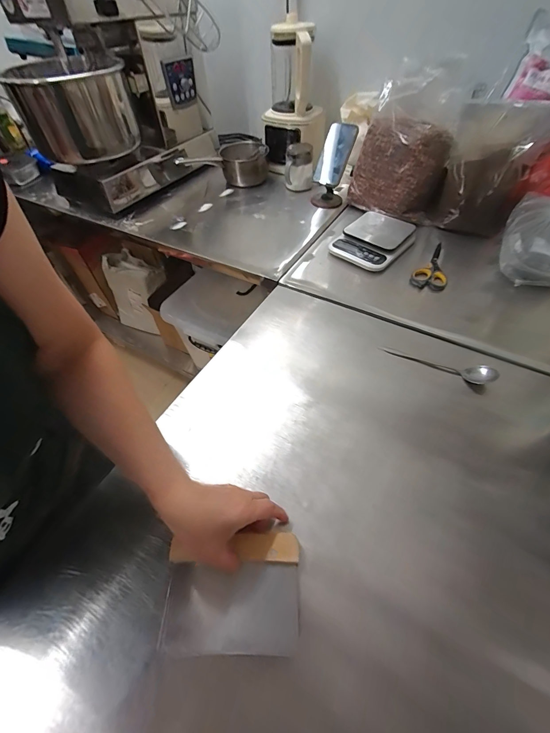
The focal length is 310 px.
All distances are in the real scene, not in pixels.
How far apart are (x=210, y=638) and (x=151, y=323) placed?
136.1 centimetres

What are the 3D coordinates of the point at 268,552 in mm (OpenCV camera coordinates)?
(-8, 216, 358)

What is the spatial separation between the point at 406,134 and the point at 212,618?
0.977 metres

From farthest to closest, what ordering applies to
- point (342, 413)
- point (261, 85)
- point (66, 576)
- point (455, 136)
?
point (261, 85) → point (455, 136) → point (342, 413) → point (66, 576)

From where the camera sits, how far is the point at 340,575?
13.97 inches

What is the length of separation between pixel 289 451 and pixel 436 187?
0.742 m

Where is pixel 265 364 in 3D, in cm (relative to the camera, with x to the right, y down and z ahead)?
(-1.7, -0.4, 55.9)

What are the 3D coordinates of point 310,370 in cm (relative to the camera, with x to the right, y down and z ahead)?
(6.3, 0.7, 54.5)

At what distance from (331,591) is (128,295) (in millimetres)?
1433

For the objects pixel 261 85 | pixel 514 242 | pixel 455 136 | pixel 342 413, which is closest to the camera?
pixel 342 413

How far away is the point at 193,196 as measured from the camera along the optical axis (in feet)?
3.532

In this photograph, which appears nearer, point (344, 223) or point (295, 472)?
point (295, 472)

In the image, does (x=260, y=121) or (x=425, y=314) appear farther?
(x=260, y=121)

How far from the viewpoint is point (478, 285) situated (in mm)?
652

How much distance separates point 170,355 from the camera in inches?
57.39

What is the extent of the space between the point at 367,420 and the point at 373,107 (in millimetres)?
903

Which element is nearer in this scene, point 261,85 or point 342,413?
point 342,413

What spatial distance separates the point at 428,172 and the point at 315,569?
0.857 m

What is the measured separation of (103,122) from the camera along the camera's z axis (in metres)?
0.803

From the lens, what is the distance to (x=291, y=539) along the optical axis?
0.366 metres

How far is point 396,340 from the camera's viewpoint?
577mm

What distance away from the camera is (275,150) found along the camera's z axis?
103.2 centimetres

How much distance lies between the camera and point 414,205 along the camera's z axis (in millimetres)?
784
